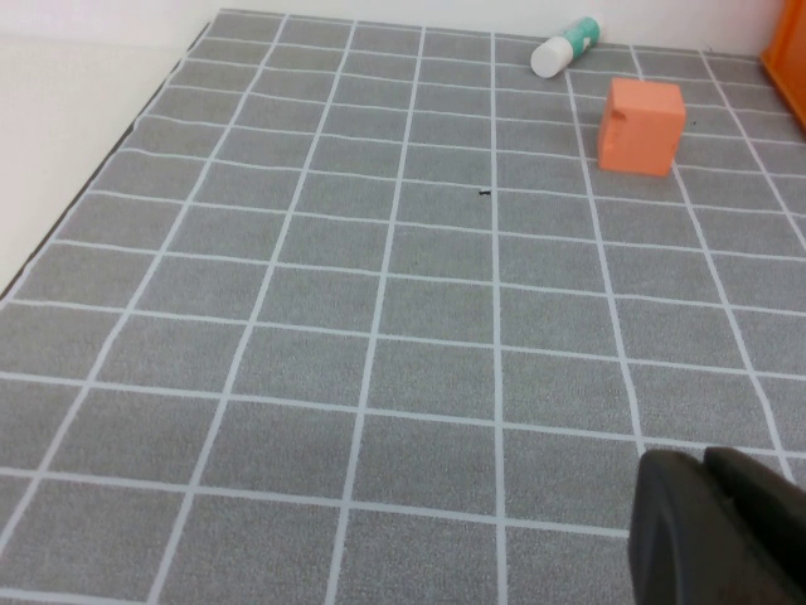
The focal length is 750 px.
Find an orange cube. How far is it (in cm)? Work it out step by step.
Pixel: (642, 126)
Opposite edges: (636, 172), (647, 81)
Size in the image = √((647 - 636)² + (172 - 81)²) = 92 px
Actual size ≈ 4.8 cm
Depth = focal length · actual size / size in the image = 750 · 4.8 / 92 = 39.1 cm
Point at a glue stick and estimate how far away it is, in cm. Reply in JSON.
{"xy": [556, 53], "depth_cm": 49.9}
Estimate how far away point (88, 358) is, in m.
0.291
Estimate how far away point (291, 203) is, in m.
0.381
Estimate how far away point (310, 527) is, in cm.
23.9
